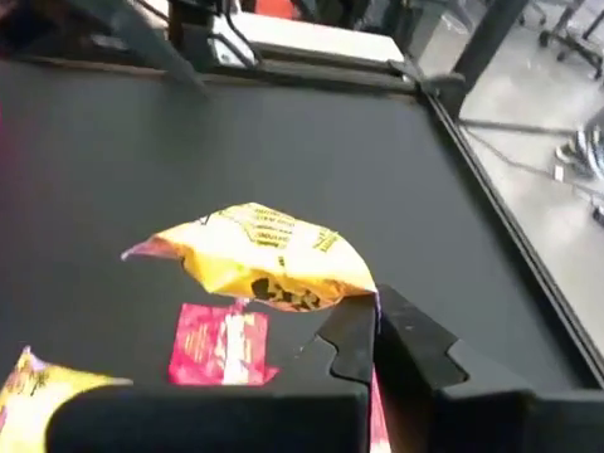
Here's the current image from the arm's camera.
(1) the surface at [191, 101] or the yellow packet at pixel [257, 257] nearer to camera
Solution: the yellow packet at pixel [257, 257]
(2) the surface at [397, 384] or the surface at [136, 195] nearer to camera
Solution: the surface at [397, 384]
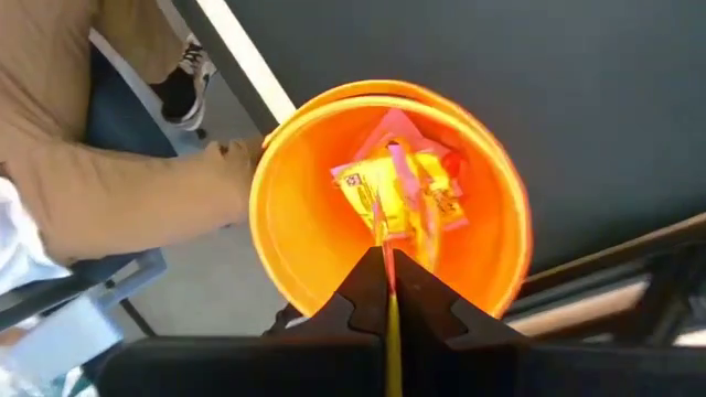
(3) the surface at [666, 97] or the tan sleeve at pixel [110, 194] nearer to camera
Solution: the surface at [666, 97]
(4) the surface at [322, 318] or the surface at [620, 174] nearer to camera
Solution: the surface at [322, 318]
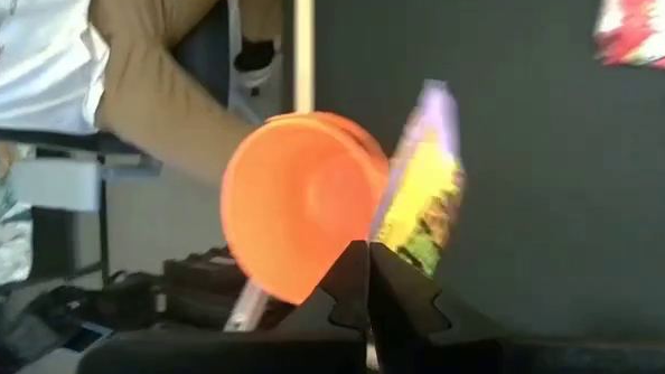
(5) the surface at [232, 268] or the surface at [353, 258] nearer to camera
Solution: the surface at [353, 258]
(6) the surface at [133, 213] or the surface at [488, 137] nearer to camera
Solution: the surface at [488, 137]
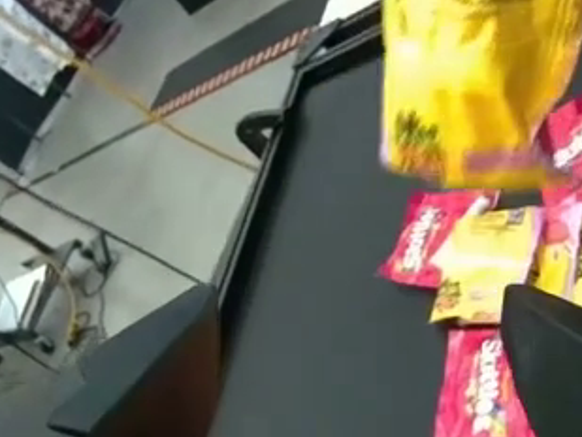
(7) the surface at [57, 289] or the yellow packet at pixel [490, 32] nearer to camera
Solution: the yellow packet at pixel [490, 32]
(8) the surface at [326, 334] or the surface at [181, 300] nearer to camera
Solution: the surface at [181, 300]
